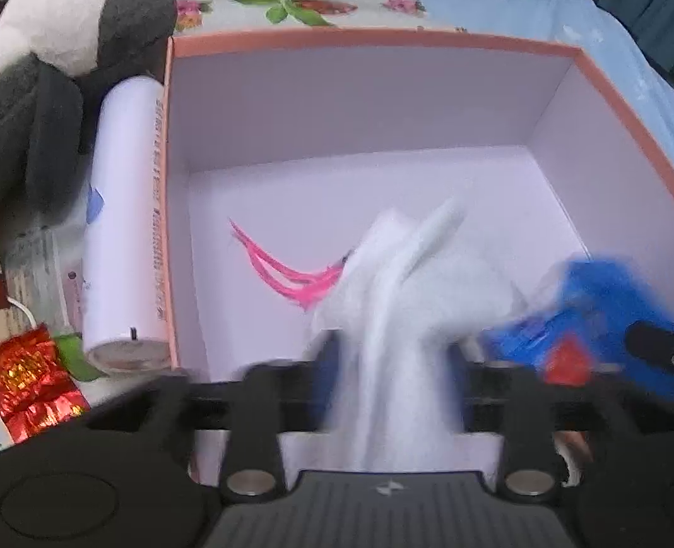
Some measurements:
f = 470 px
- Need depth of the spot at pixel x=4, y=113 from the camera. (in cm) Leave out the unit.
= 22.7
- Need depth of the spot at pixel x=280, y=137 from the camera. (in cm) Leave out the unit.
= 32.4
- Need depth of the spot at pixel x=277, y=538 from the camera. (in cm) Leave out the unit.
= 5.3
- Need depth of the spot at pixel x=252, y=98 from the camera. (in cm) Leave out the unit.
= 28.6
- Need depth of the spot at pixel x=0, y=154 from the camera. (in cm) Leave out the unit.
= 23.1
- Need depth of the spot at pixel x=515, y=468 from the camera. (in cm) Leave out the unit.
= 6.3
